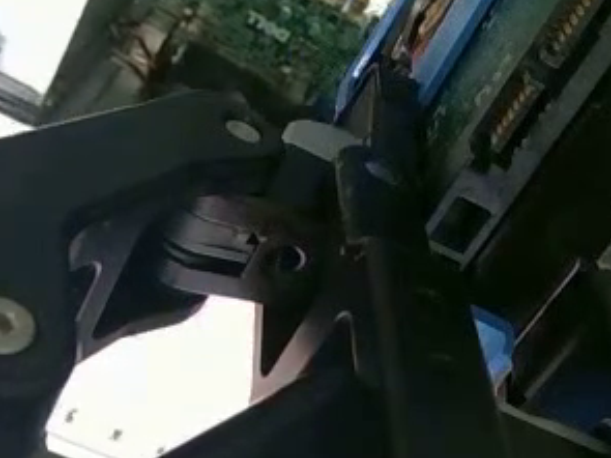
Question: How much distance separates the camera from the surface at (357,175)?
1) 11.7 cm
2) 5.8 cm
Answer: 1) 11.7 cm

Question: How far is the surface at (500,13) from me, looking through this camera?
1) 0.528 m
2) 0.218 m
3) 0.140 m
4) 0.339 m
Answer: 3) 0.140 m

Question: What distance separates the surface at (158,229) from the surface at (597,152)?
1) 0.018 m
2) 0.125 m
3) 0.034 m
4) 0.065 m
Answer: 4) 0.065 m

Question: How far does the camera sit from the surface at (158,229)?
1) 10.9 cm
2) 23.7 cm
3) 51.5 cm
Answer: 1) 10.9 cm

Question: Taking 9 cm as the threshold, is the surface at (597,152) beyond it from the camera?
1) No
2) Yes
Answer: 2) Yes

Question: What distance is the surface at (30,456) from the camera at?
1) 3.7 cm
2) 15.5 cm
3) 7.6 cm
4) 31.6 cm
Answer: 3) 7.6 cm

